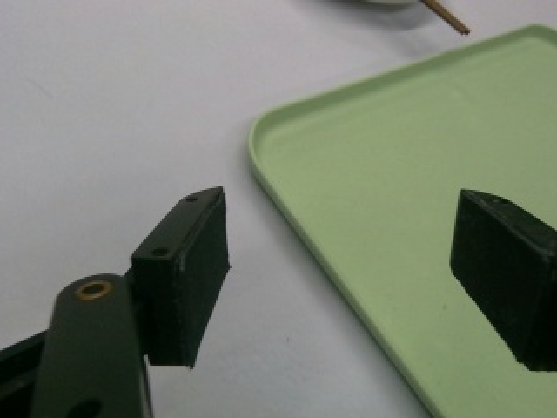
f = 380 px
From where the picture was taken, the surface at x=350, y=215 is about 199 millimetres away.
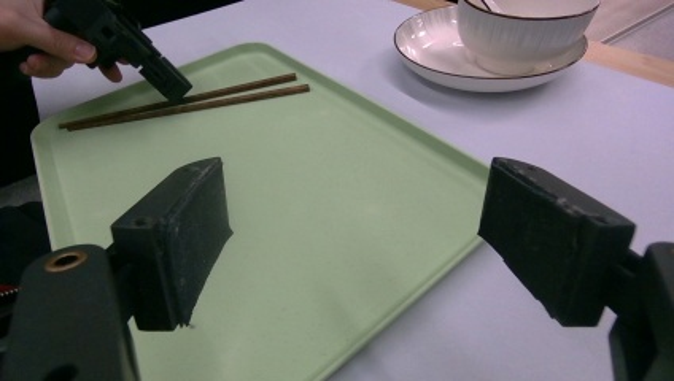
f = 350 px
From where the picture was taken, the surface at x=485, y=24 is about 293 millimetres away.
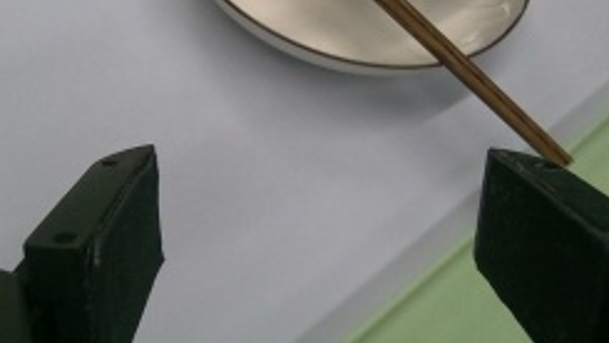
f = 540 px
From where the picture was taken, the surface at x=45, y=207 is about 196 millimetres away.
